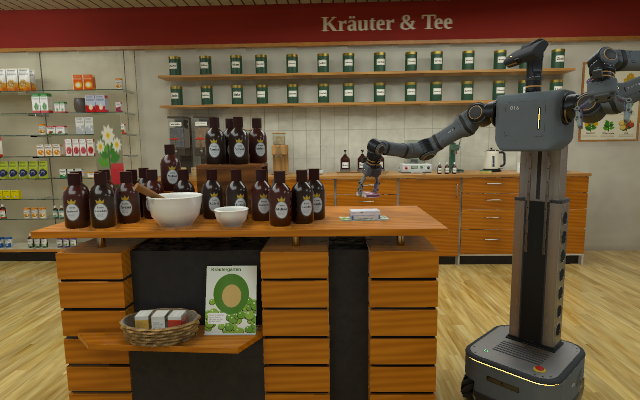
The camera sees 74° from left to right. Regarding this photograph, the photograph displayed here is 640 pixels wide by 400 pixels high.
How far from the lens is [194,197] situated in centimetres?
165.5

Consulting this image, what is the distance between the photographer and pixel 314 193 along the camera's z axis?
5.757ft

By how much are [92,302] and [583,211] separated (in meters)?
4.153

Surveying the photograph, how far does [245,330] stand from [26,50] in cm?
449.7

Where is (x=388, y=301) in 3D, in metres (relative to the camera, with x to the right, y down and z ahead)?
(0.264, 0.391, 1.632)

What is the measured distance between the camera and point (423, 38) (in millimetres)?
4368

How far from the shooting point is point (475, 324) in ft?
9.201

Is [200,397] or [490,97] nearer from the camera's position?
[200,397]

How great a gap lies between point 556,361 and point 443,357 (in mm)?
661

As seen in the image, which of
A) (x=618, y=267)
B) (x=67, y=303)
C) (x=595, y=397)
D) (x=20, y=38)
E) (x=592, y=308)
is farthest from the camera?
(x=20, y=38)

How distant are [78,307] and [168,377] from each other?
1.477 ft

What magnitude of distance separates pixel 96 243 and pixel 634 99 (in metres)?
2.158

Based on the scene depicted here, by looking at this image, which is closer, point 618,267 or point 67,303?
point 67,303

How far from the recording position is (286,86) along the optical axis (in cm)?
451.6

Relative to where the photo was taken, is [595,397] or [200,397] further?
[595,397]

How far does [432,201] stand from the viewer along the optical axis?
4053 mm

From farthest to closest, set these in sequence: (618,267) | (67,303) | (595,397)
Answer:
1. (618,267)
2. (595,397)
3. (67,303)

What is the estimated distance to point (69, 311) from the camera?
167.2 centimetres

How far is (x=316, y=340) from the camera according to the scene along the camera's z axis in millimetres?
1660

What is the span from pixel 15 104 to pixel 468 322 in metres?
5.007

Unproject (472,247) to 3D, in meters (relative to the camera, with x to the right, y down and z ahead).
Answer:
(1.478, 0.460, 4.101)

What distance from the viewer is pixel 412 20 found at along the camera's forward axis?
434.8cm

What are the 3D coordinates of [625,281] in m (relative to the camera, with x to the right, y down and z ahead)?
(2.615, 0.697, 3.623)
